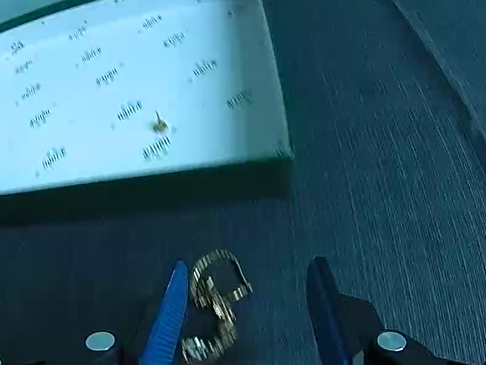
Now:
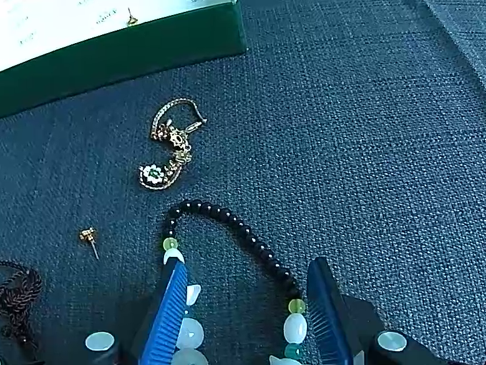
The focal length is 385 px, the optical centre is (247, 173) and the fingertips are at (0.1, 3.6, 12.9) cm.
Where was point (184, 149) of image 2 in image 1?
[229, 322]
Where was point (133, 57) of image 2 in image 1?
[167, 196]
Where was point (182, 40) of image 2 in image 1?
[225, 186]
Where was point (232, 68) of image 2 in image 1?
[278, 216]
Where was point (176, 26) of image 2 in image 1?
[220, 175]
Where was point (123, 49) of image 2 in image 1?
[156, 188]
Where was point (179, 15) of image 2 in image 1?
[225, 166]
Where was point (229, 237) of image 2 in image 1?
out of view
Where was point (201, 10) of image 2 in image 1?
[249, 162]
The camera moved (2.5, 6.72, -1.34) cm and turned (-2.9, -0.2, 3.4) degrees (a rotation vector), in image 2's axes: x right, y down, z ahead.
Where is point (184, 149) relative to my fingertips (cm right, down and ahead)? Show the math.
Match in image 1: (229, 322)
Lens distortion: small
Without the rotation = (229, 322) rotated by (2.9, 0.2, -3.4) degrees = (239, 301)
Disparity in y = 301 - 149 = 152 px
Pixels from centre = 301 - 173 = 128 px
Depth = (focal length · move down - pixels from centre · move ahead) / disparity = (385 · 6.72 - 128 · (-1.34)) / 152 = (2587.2 - (-171.52)) / 152 = 2758.72 / 152 = 18.1 cm
Right of the camera = (x - centre x) · depth / focal length = (184 - 247) · 18.1 / 385 = -3.0 cm
Down from the camera = (y - centre y) · depth / focal length = (149 - 173) · 18.1 / 385 = -1.1 cm
Offset = (right, down, depth) - fingertips = (-3.0, -1.1, 18.1) - (0.1, 3.6, 12.9) = (-3.1, -4.7, 5.2) cm
Between the fingers? no
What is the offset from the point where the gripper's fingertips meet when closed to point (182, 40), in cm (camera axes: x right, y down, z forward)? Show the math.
Match in image 1: (225, 186)
Lens distortion: small
Without the rotation = (225, 186) rotated by (2.9, 0.2, -3.4) degrees = (227, 168)
Disparity in y = 168 - 40 = 128 px
Pixels from centre = 168 - 173 = -5 px
Depth = (focal length · move down - pixels from centre · move ahead) / disparity = (385 · 6.72 - (-5) · (-1.34)) / 128 = (2587.2 - 6.7) / 128 = 2580.5 / 128 = 20.2 cm
Right of the camera ≈ -3.6 cm
Down from the camera ≈ -7.4 cm
Offset = (right, down, depth) - fingertips = (-3.6, -7.4, 20.2) - (0.1, 3.6, 12.9) = (-3.7, -11.0, 7.3) cm
Between the fingers? no
